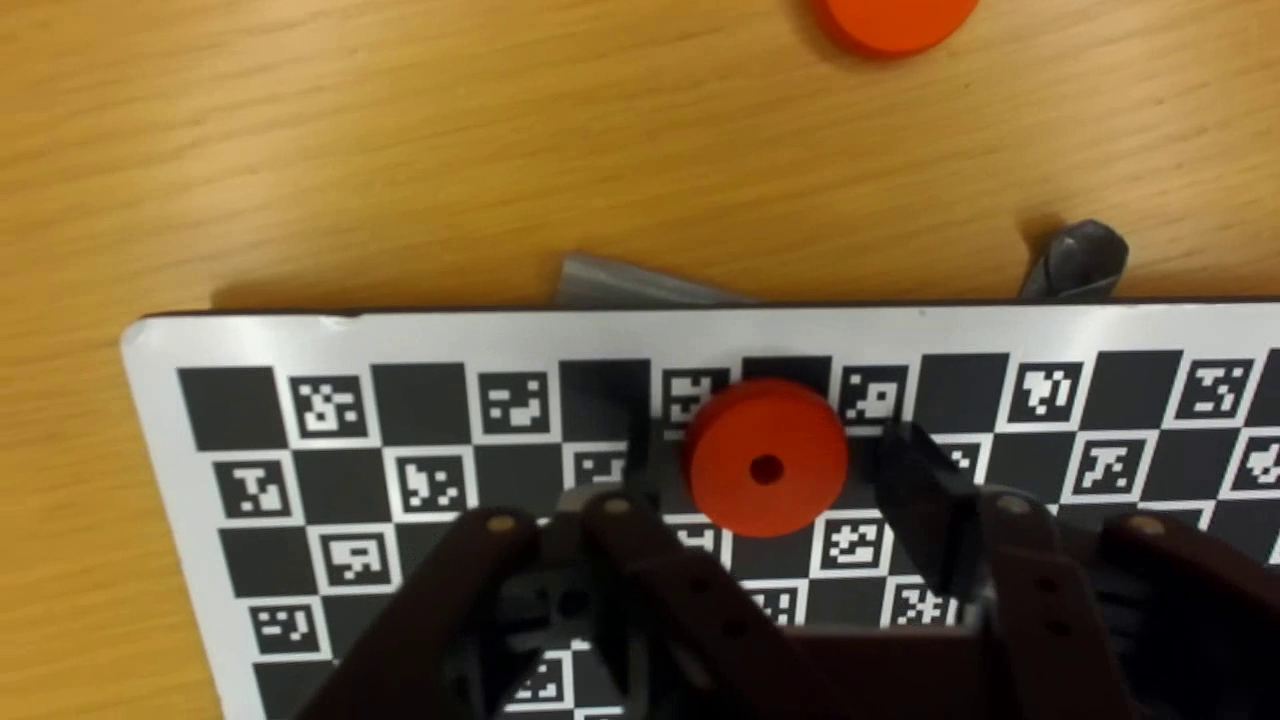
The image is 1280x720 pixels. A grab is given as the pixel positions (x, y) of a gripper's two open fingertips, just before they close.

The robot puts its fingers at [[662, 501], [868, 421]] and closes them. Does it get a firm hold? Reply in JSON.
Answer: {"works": true}

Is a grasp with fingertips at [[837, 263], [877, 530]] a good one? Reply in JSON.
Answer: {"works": false, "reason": "slips"}

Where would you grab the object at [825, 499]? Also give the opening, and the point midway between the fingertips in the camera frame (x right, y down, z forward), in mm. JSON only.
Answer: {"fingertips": [[638, 496], [882, 399]], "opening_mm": 59, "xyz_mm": [26, 19, 165]}

